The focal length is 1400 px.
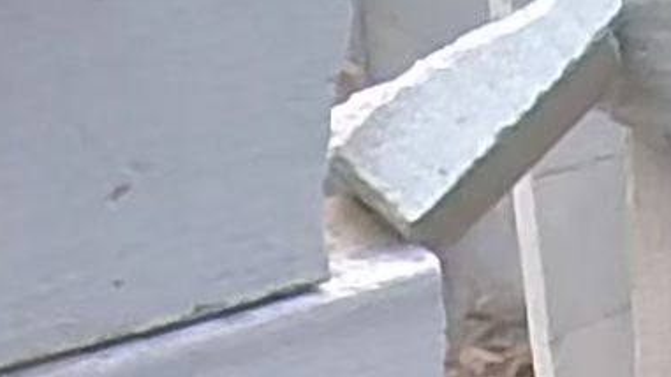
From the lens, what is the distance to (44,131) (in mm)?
378

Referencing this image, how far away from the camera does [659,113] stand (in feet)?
1.65

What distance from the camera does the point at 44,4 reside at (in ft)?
1.21

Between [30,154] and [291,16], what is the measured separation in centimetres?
8.0

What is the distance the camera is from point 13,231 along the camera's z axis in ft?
1.26

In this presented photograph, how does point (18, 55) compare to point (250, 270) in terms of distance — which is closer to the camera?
point (18, 55)

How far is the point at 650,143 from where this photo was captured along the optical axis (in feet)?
1.70

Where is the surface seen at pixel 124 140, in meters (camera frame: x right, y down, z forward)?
(-0.057, -0.013, 0.388)

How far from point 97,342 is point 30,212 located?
0.04m

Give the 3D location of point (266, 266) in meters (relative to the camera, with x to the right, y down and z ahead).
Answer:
(-0.020, 0.023, 0.417)

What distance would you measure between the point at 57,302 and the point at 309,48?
0.327 feet

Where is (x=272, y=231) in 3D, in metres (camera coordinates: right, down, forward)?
(-0.018, 0.013, 0.414)

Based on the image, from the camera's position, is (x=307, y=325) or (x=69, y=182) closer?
(x=69, y=182)

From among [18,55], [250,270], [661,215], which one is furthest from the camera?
[661,215]

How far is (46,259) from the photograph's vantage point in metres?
0.39

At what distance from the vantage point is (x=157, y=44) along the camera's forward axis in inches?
15.08

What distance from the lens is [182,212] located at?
401mm

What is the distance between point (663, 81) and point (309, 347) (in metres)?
0.16

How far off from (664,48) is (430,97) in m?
0.09

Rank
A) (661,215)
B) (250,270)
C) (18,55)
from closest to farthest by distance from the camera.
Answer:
(18,55) → (250,270) → (661,215)

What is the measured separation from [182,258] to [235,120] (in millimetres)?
42

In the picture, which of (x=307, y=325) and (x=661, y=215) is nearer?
(x=307, y=325)

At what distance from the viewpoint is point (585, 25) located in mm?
445
